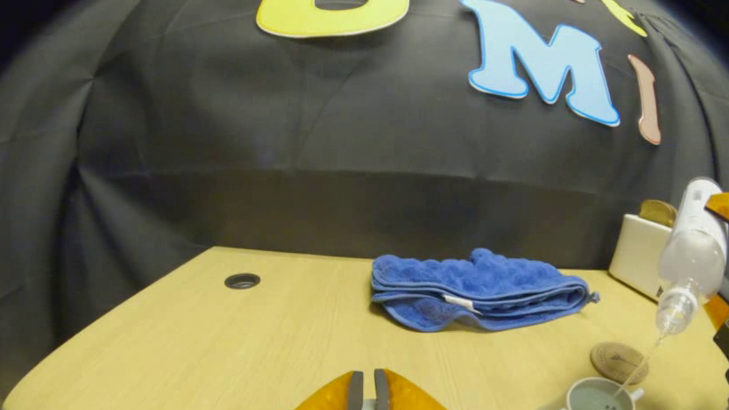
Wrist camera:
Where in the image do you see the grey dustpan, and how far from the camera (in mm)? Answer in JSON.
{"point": null, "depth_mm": null}
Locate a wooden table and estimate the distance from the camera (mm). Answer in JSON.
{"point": [197, 366], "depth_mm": 197}
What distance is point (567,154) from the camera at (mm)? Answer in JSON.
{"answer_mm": 469}
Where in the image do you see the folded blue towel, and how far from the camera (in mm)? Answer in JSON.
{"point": [477, 290], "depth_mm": 359}
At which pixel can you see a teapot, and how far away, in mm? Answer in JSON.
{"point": null, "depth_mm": null}
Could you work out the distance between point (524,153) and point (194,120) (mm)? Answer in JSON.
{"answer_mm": 649}
